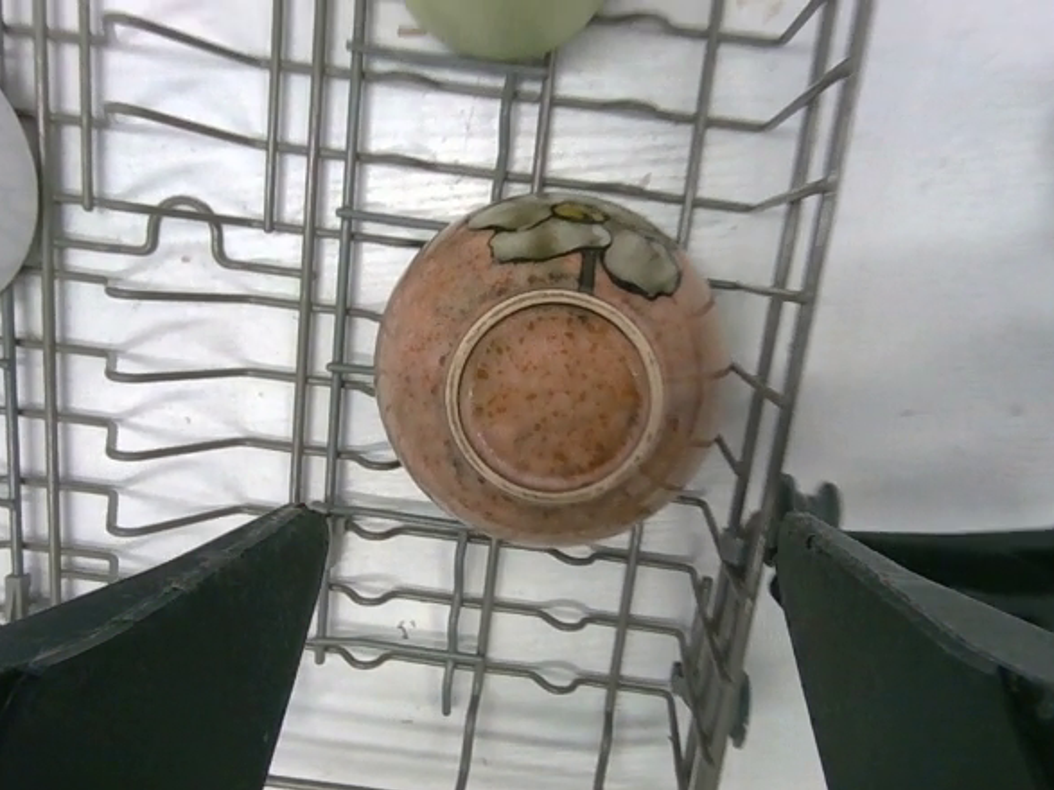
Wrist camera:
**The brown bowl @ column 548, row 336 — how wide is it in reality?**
The true width of the brown bowl @ column 548, row 336 is 4.4 inches.

